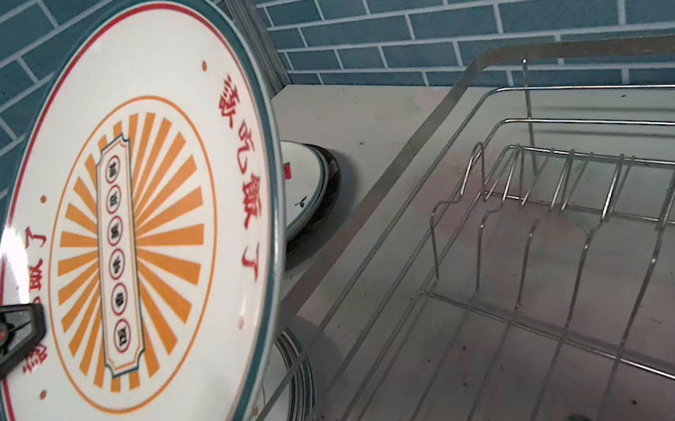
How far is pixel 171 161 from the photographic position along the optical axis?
0.169 m

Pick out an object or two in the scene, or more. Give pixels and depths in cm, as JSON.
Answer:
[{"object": "held plate", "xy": [142, 258], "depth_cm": 17.6}]

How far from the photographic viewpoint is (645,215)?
37.8cm

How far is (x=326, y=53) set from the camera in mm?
775

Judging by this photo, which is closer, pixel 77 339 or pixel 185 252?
pixel 185 252

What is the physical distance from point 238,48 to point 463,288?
30.1 centimetres

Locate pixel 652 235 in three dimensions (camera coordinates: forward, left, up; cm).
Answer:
(36.5, -23.2, -1.5)

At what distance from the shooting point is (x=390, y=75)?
722mm

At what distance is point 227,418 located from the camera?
0.135 m

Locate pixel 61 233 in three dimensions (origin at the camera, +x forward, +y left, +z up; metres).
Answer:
(0.205, 0.122, -0.009)

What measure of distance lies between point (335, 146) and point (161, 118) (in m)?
0.460

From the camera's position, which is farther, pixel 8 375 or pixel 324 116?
pixel 324 116

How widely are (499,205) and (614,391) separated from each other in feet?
0.586

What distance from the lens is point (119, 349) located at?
176 millimetres

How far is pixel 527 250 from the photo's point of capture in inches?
14.84

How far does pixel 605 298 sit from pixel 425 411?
0.474 feet

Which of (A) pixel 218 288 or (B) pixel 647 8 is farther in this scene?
(B) pixel 647 8

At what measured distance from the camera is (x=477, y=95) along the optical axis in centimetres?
58.3
